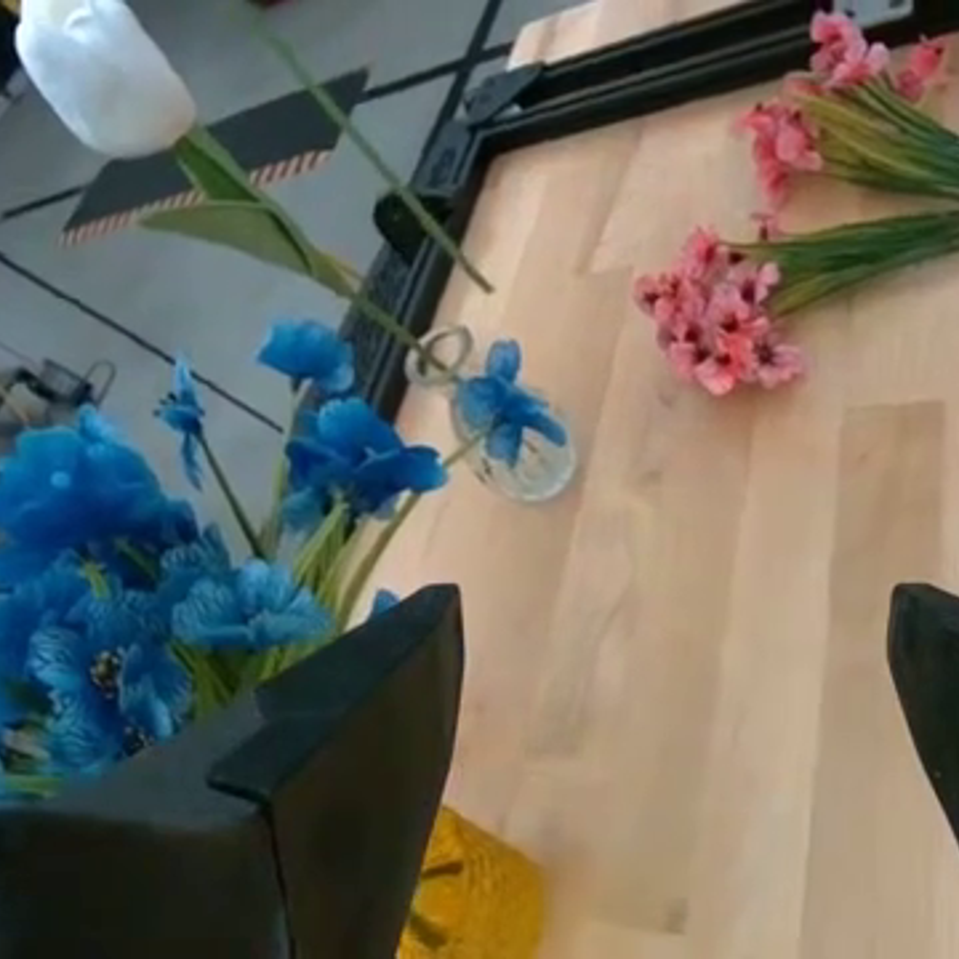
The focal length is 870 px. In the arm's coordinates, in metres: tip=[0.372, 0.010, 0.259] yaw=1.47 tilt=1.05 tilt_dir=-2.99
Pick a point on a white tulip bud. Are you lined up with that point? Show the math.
White tulip bud: at (102, 75)
Spot straight below the gripper: (929, 955)
Gap right in the picture ≈ -0.133 m
Gap up in the picture ≈ 0.170 m
Picture right, in the arm's axes = (cos(yaw), sin(yaw)) = (cos(1.47), sin(1.47)) = (0.101, 0.995)
Picture up, in the arm's axes = (-sin(yaw), cos(yaw)) = (-0.995, 0.101)
Move = gap right × picture right + gap up × picture up = -0.133 × (0.101, 0.995) + 0.170 × (-0.995, 0.101) = (-0.183, -0.115) m
Target = tip + move = (0.372, 0.010) + (-0.183, -0.115) = (0.189, -0.105) m
Length of the move = √((-0.183)² + (-0.115)²) = 0.216 m
Lined up (within 0.02 m)? 0.216 ≥ 0.02, so no
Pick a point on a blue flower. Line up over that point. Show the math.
Blue flower: at (499, 408)
Spot straight below the gripper: (929, 955)
Gap right in the picture ≈ -0.067 m
Gap up in the picture ≈ 0.112 m
Picture right, in the arm's axes = (cos(yaw), sin(yaw)) = (cos(1.47), sin(1.47)) = (0.101, 0.995)
Picture up, in the arm's axes = (-sin(yaw), cos(yaw)) = (-0.995, 0.101)
Move = gap right × picture right + gap up × picture up = -0.067 × (0.101, 0.995) + 0.112 × (-0.995, 0.101) = (-0.118, -0.055) m
Target = tip + move = (0.372, 0.010) + (-0.118, -0.055) = (0.254, -0.045) m
Length of the move = √((-0.118)² + (-0.055)²) = 0.130 m
Lined up before moving (within 0.02 m)? 0.130 ≥ 0.02, so no
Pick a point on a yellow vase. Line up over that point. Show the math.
Yellow vase: at (475, 920)
Spot straight below the gripper: (929, 955)
Gap right in the picture ≈ -0.160 m
Gap up in the picture ≈ 0.016 m
Picture right, in the arm's axes = (cos(yaw), sin(yaw)) = (cos(1.47), sin(1.47)) = (0.101, 0.995)
Picture up, in the arm's axes = (-sin(yaw), cos(yaw)) = (-0.995, 0.101)
Move = gap right × picture right + gap up × picture up = -0.160 × (0.101, 0.995) + 0.016 × (-0.995, 0.101) = (-0.032, -0.158) m
Target = tip + move = (0.372, 0.010) + (-0.032, -0.158) = (0.340, -0.148) m
Length of the move = √((-0.032)² + (-0.158)²) = 0.161 m
Lined up before moving (within 0.02 m)? 0.161 ≥ 0.02, so no
